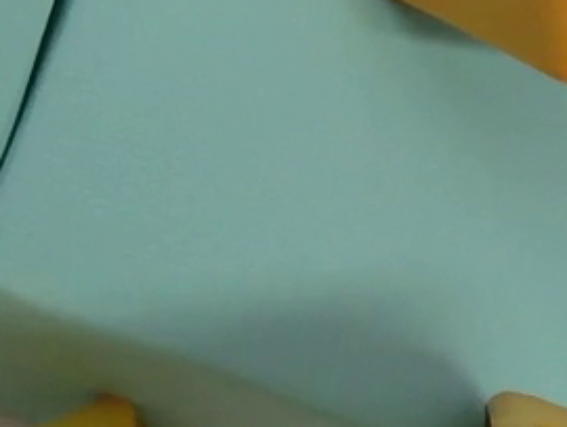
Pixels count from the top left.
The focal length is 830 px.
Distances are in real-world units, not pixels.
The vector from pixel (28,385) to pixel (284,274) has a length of one inch.
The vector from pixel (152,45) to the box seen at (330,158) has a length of one inch.
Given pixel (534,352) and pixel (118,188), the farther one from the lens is pixel (534,352).
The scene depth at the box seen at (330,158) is four inches.
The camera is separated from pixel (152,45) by three inches.
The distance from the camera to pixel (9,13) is three inches.
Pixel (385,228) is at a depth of four inches.
